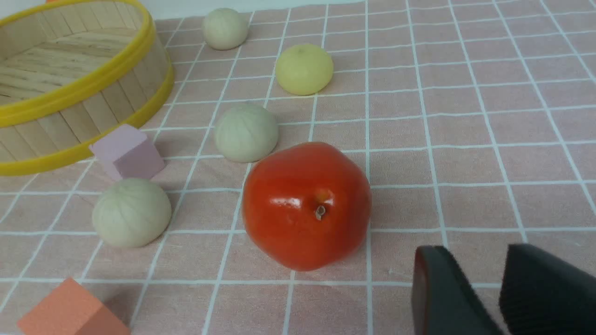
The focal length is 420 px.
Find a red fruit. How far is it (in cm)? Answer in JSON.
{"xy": [308, 204], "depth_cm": 21.6}
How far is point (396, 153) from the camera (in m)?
0.33
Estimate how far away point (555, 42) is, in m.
0.40
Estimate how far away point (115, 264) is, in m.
0.29
